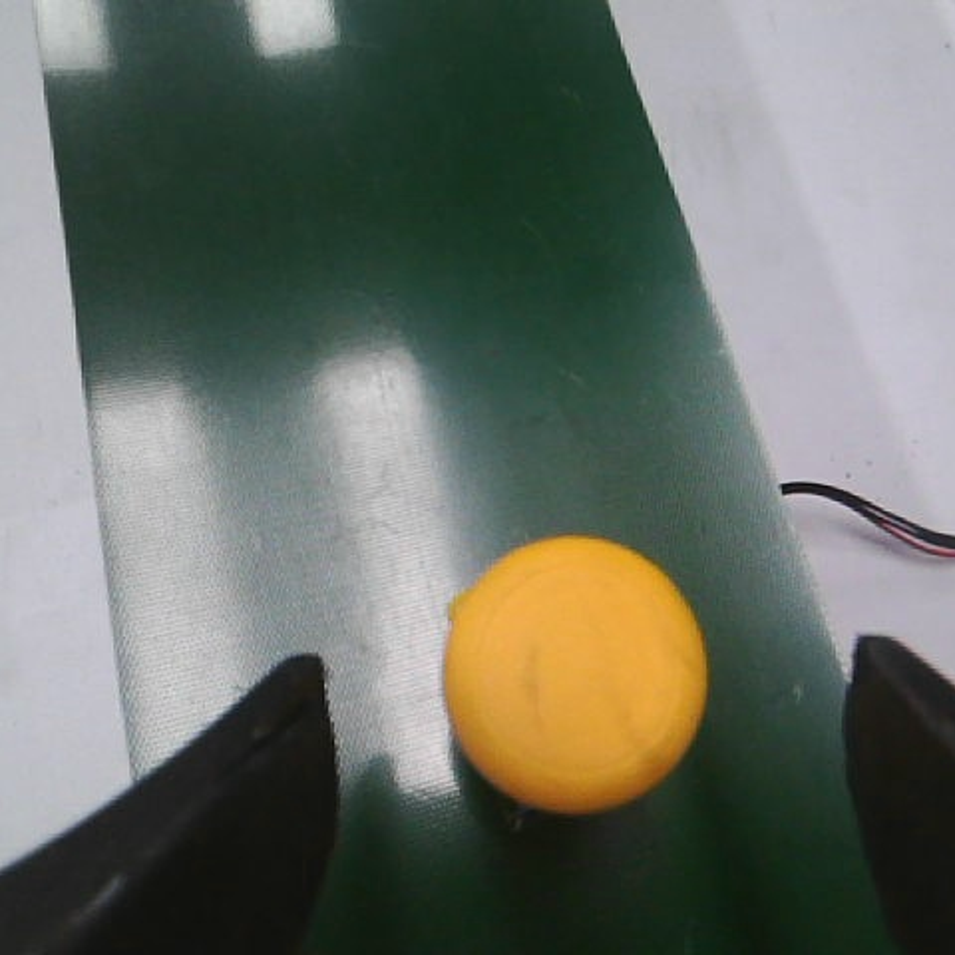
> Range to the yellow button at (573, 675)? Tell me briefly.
From the lens, the yellow button at (573, 675) is about 0.141 m away.
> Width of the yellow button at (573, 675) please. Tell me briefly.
The width across the yellow button at (573, 675) works out to 0.040 m.
